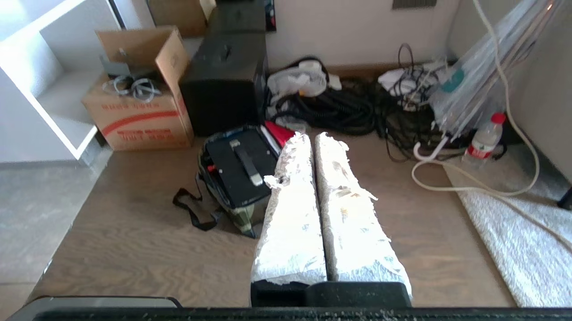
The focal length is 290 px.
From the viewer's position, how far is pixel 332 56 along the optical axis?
132.1cm

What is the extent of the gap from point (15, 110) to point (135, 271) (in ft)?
1.781

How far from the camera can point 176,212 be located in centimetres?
89.8

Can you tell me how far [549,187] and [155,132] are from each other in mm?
1303

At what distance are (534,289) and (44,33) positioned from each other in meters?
1.886

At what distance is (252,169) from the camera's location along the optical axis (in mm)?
800

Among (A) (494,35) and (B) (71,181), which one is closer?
(A) (494,35)

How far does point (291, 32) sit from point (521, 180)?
1001mm

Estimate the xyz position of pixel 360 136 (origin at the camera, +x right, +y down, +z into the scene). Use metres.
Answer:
(0.283, -0.092, 1.101)

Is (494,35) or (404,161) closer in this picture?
(494,35)

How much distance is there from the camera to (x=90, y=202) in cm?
94.3

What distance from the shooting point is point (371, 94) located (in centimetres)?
123.7

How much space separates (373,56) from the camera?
1.325 meters

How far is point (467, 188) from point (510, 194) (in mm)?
126

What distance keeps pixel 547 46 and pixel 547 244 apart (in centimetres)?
53.0

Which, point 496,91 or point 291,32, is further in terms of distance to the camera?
point 291,32

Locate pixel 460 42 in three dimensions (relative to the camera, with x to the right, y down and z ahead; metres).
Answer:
(0.720, -0.488, 1.184)

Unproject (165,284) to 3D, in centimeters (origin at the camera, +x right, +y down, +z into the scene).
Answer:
(-31.3, 32.2, 74.3)

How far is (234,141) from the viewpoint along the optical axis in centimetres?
88.9

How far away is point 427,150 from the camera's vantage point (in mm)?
1000

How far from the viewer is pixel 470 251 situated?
0.764 meters
